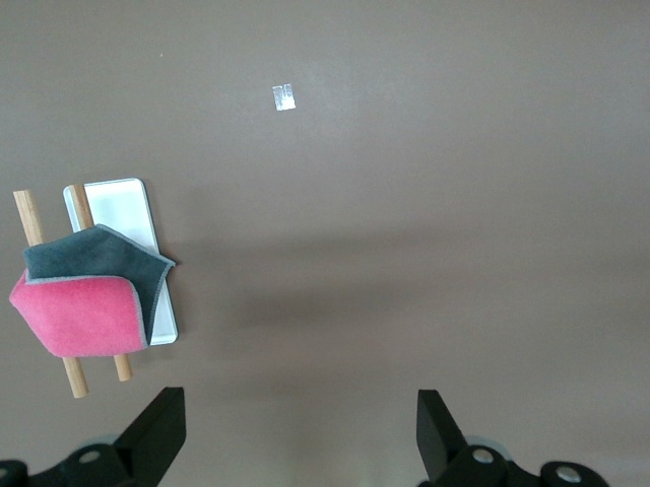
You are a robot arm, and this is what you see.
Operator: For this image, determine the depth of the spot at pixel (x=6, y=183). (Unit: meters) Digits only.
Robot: 0.526
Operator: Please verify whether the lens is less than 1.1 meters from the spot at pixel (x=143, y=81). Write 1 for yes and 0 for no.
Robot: 1
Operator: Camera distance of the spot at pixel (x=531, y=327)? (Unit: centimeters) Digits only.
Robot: 58.7
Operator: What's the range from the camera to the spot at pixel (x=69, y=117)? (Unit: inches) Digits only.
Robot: 20.1
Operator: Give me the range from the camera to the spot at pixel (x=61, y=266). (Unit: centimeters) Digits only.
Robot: 42.3
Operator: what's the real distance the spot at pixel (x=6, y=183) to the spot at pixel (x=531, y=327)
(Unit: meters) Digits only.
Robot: 0.769
